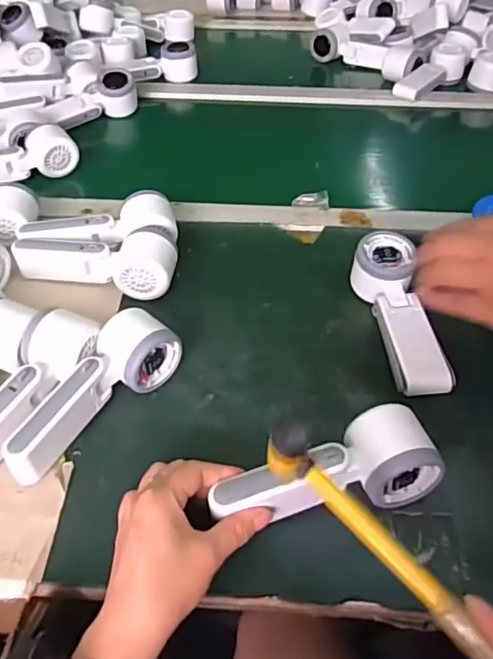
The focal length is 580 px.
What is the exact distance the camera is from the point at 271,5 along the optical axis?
1241mm

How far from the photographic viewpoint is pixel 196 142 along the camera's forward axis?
1021 mm

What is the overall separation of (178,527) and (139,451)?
118 mm

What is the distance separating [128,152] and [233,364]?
52.8 cm

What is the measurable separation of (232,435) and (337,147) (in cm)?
64.8

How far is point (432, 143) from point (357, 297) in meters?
0.626

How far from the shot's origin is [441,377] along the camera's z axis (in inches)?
20.14

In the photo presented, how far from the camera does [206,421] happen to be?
1.658 ft

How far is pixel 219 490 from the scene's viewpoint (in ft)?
1.347

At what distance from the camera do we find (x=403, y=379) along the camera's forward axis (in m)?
0.516

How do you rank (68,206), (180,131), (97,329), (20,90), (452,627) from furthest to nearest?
1. (180,131)
2. (20,90)
3. (68,206)
4. (97,329)
5. (452,627)

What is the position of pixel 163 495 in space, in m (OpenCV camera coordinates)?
(-0.054, 0.106, 0.386)

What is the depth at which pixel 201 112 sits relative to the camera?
1.000 m

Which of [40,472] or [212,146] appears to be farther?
[212,146]

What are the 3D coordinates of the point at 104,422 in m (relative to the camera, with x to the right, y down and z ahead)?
(-0.120, 0.077, 0.498)

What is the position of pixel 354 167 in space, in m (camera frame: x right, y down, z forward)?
(0.185, -0.278, 0.981)

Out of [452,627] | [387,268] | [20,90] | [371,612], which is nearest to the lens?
[452,627]

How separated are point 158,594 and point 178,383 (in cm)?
19.7

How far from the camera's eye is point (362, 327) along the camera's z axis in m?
0.566

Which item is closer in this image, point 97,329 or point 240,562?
point 240,562

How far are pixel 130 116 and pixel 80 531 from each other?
0.668 m

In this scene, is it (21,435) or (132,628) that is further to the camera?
(21,435)

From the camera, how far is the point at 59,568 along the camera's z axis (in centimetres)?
41.9
